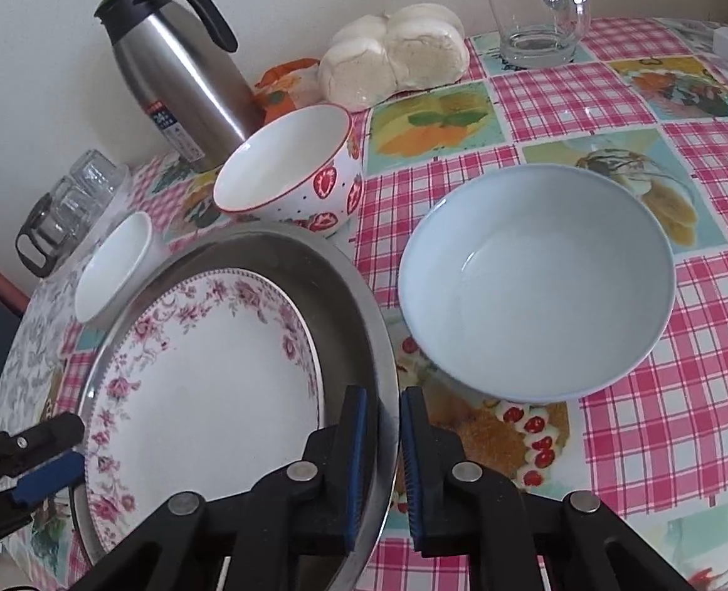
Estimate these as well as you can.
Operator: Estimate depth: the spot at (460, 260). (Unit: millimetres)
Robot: 179
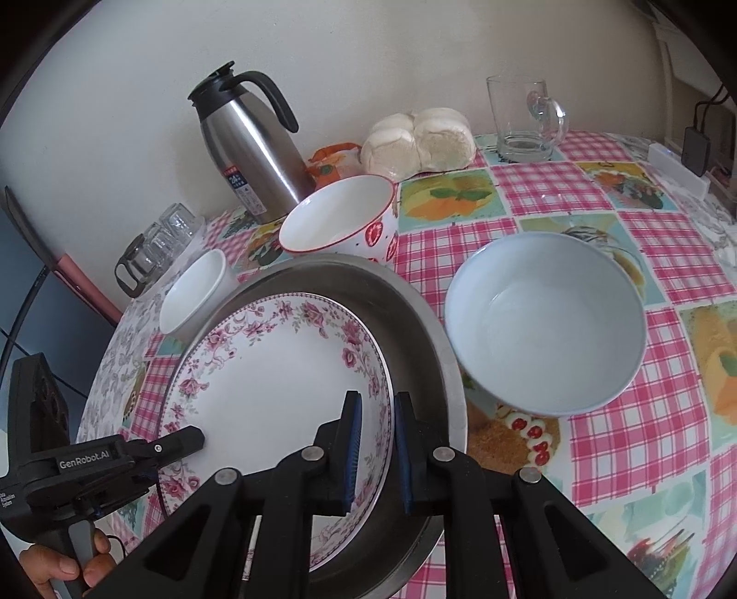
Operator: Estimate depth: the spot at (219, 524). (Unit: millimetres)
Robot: 46
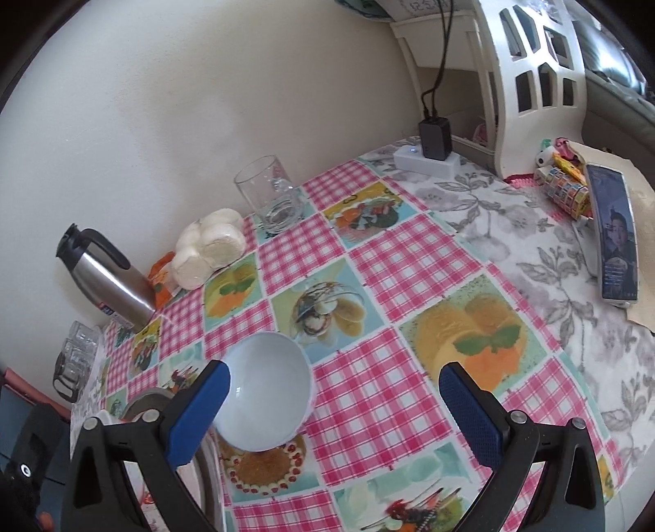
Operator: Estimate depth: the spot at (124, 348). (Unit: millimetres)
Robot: 424
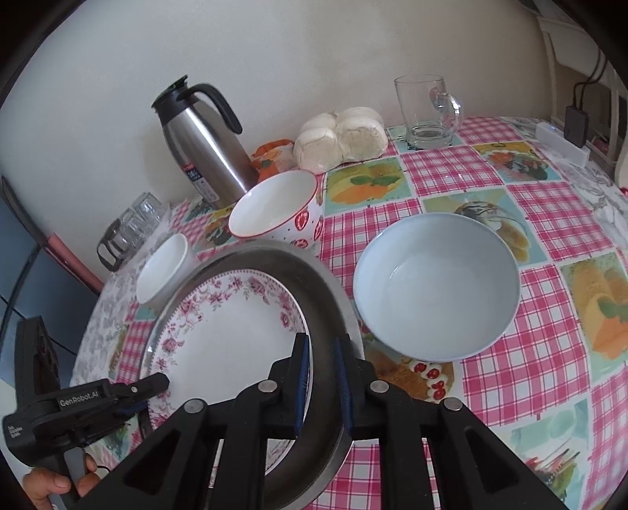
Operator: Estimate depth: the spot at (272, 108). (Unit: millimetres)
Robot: 421
